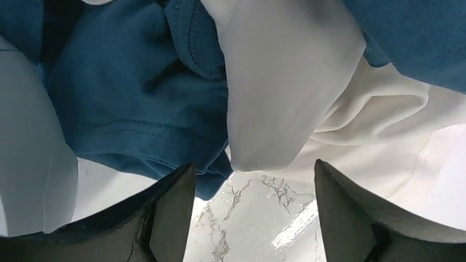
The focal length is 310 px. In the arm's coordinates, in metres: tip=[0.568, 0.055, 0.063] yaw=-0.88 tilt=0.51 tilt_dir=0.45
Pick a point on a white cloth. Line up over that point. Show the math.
White cloth: pixel (276, 59)
Going straight down, the gripper lands at: (244, 134)
Offset right in the image ~ 0.005 m
Offset up in the image ~ 0.057 m
Image right, in the arm's axes = (cos(yaw), sin(yaw)) = (cos(-0.88), sin(-0.88)) = (0.637, -0.771)
Image up, in the arm's axes = (-sin(yaw), cos(yaw)) = (0.771, 0.637)
Move = offset right * image right + offset up * image up = 0.005 * (0.637, -0.771) + 0.057 * (0.771, 0.637) = (0.047, 0.032) m
Target = tip + move = (0.568, 0.055) + (0.047, 0.032) = (0.615, 0.087) m
Distance to move = sqrt(0.047**2 + 0.032**2) = 0.057 m
Already lined up (within 0.02 m)? 0.057 >= 0.02, so no
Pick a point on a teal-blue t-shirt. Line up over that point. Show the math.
Teal-blue t-shirt: pixel (135, 99)
Going straight down, the gripper lands at: (244, 134)
Offset right in the image ~ -0.050 m
Offset up in the image ~ 0.037 m
Image right, in the arm's axes = (cos(yaw), sin(yaw)) = (cos(-0.88), sin(-0.88)) = (0.637, -0.771)
Image up, in the arm's axes = (-sin(yaw), cos(yaw)) = (0.771, 0.637)
Move = offset right * image right + offset up * image up = -0.050 * (0.637, -0.771) + 0.037 * (0.771, 0.637) = (-0.003, 0.062) m
Target = tip + move = (0.568, 0.055) + (-0.003, 0.062) = (0.565, 0.117) m
Distance to move = sqrt((-0.003)**2 + 0.062**2) = 0.062 m
Already lined up (within 0.02 m)? 0.062 >= 0.02, so no
